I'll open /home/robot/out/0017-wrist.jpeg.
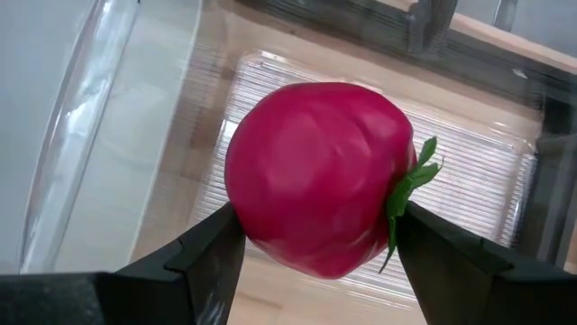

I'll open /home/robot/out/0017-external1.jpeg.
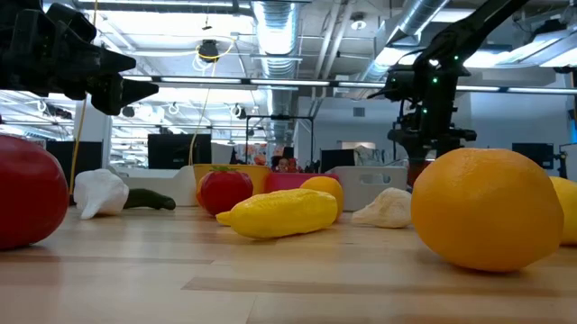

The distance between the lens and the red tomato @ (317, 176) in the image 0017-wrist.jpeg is 77 mm.
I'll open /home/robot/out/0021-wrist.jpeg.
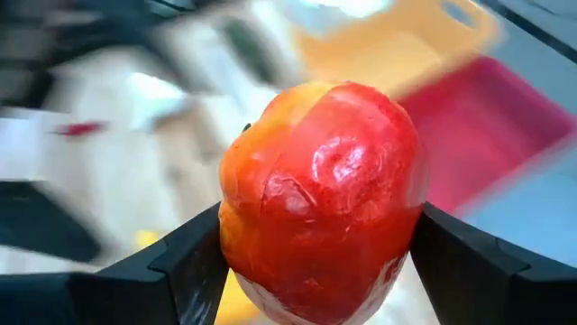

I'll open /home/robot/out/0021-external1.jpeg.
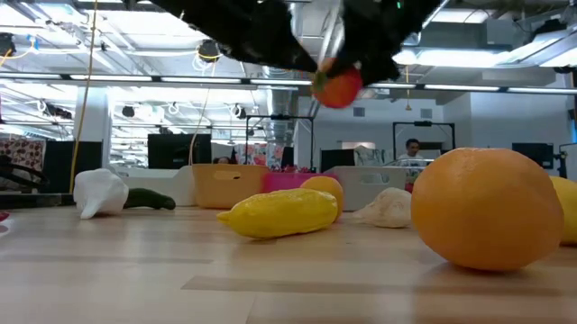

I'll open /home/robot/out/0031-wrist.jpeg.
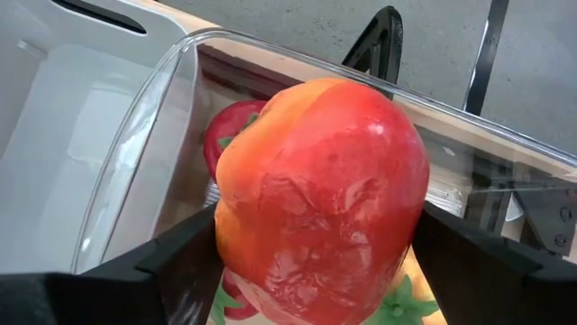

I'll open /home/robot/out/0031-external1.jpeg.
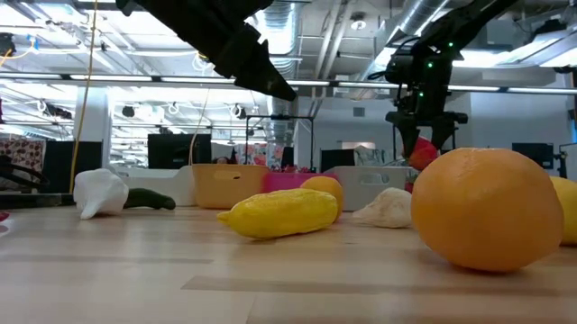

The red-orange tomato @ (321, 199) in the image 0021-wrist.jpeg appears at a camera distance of 65 mm.
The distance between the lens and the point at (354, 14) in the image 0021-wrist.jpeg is 379 mm.
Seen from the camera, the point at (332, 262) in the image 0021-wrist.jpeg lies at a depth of 70 mm.
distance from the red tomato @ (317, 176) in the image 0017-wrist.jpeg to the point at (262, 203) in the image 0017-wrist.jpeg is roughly 18 mm
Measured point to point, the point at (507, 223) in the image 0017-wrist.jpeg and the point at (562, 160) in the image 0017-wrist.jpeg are 51 mm apart.
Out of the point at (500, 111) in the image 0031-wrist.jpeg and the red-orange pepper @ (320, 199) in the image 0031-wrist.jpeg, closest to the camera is the red-orange pepper @ (320, 199) in the image 0031-wrist.jpeg.
